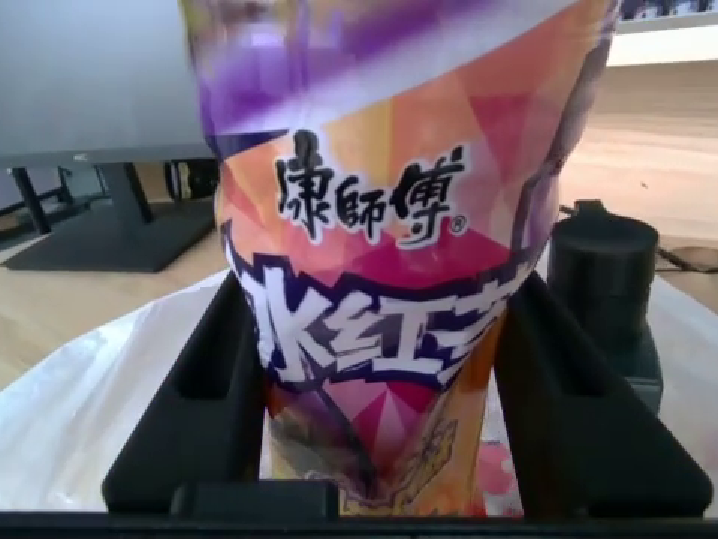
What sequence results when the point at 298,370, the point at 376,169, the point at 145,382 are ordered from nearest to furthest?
the point at 376,169, the point at 298,370, the point at 145,382

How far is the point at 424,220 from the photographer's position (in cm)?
6.7

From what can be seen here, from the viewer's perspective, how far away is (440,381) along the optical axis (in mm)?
88

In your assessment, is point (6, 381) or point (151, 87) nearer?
point (6, 381)

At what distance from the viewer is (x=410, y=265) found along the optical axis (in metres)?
0.071

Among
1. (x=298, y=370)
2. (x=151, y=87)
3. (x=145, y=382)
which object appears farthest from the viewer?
(x=151, y=87)

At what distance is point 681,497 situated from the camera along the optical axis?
65mm

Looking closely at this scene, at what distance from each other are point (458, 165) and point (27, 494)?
229 millimetres

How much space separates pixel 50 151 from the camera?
581 mm

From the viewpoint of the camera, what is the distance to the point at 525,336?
0.094m

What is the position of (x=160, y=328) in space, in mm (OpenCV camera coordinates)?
(-105, 32, 257)

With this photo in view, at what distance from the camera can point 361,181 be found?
2.51 inches

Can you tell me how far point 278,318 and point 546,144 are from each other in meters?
0.048

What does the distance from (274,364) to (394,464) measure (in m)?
0.033

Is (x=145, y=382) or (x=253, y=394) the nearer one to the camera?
(x=253, y=394)

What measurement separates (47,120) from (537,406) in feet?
2.168

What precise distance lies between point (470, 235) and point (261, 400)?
52 millimetres

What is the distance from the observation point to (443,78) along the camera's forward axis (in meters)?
0.057

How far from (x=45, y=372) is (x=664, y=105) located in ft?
1.522

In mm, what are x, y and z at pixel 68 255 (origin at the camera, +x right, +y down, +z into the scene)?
(-348, -17, 573)

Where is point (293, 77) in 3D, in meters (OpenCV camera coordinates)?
(-0.008, -0.023, 0.058)

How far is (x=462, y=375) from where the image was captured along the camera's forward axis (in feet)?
0.303

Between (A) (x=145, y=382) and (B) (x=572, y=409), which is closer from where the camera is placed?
(B) (x=572, y=409)
